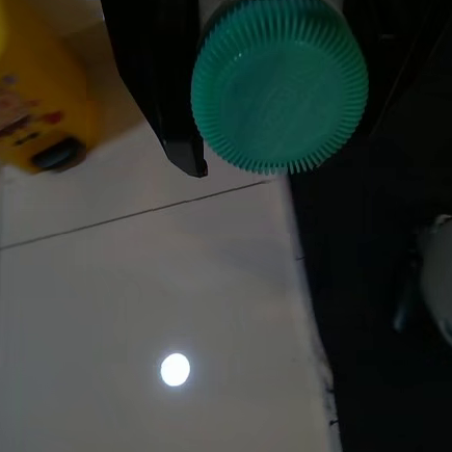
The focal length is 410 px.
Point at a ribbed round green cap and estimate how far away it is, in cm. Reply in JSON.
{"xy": [280, 79], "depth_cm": 6.4}
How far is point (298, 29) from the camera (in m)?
0.06
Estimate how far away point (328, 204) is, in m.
0.53
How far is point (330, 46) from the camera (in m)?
0.06
